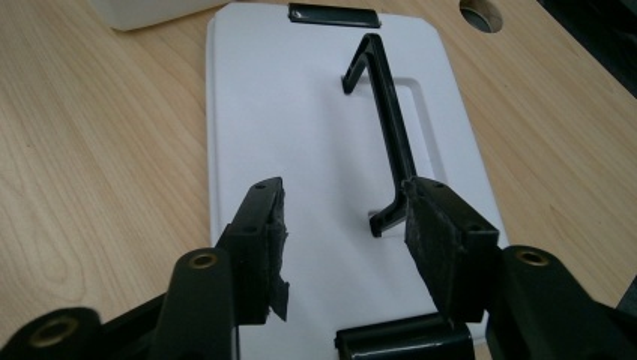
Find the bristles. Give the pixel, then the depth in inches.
No bristles in view
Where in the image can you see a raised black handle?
(386, 128)
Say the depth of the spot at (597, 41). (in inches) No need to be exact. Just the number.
57
